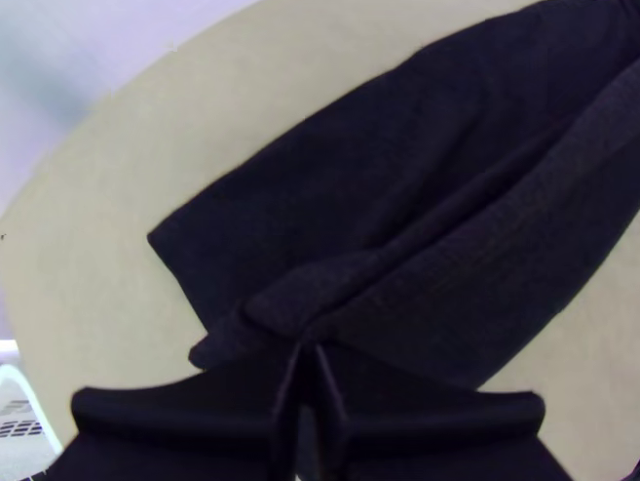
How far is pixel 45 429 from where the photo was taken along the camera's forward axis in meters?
0.191

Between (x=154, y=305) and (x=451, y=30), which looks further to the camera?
(x=451, y=30)

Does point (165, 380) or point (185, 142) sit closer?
point (165, 380)

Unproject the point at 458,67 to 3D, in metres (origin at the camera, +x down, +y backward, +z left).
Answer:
(-0.131, -0.215, -0.105)

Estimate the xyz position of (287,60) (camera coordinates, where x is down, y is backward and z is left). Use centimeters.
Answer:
(-13.6, -22.6, 2.3)

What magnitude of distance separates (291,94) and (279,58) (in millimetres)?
38

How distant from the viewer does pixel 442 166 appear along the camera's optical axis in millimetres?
206

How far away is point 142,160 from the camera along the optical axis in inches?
8.69

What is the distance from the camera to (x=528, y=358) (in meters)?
0.178

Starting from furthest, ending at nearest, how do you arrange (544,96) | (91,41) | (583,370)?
1. (91,41)
2. (544,96)
3. (583,370)

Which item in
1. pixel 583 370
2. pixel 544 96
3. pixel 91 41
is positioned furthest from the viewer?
pixel 91 41

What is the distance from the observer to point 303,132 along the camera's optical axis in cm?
20.9

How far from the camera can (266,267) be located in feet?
0.661

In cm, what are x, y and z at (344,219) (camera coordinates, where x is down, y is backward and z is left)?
(-1.3, -20.2, -1.5)

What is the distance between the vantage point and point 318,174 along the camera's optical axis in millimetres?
211

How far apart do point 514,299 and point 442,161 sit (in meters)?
0.102

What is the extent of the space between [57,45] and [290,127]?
0.856ft

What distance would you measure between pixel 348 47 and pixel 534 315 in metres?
0.233

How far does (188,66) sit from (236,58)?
0.136ft

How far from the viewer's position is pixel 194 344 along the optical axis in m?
0.193

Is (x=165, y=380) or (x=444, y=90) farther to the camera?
(x=444, y=90)

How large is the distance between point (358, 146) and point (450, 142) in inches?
2.47

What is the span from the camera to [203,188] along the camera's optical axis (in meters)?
0.211
